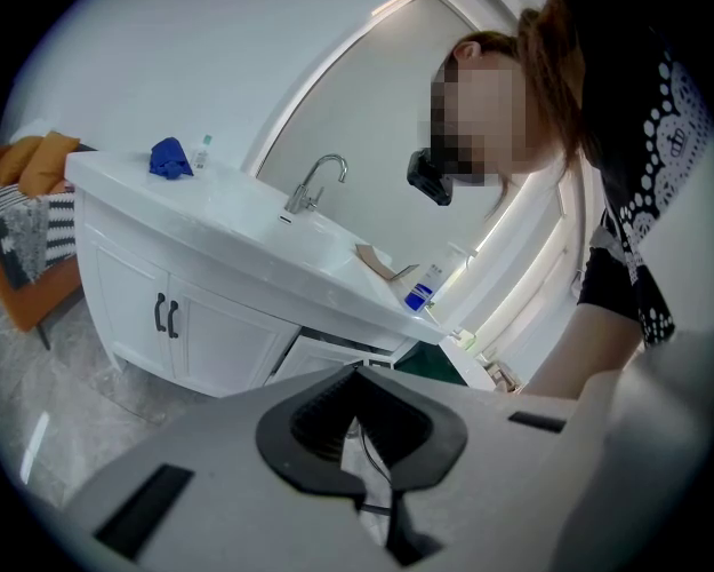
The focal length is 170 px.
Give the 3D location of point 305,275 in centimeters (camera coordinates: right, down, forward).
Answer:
(-8.0, -1.7, 26.2)

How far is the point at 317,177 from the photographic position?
741mm

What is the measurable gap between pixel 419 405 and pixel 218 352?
1.631 feet

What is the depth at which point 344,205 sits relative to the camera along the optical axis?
0.844 m

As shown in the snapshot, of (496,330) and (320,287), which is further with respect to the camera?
(496,330)

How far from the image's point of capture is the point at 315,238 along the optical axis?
1.983 ft

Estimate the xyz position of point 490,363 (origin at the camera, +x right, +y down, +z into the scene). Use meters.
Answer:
(2.186, 1.270, 2.288)

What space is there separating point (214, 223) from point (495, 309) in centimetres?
252.5

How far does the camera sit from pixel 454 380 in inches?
23.42

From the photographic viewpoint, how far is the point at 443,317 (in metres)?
1.357

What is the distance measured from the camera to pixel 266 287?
0.965ft

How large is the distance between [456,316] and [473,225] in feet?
2.439

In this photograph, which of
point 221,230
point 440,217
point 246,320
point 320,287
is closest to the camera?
point 221,230

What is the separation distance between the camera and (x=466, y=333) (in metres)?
1.948

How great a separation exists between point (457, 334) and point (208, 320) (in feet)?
8.003

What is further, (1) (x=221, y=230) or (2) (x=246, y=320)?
(2) (x=246, y=320)

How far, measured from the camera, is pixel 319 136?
63.8 cm
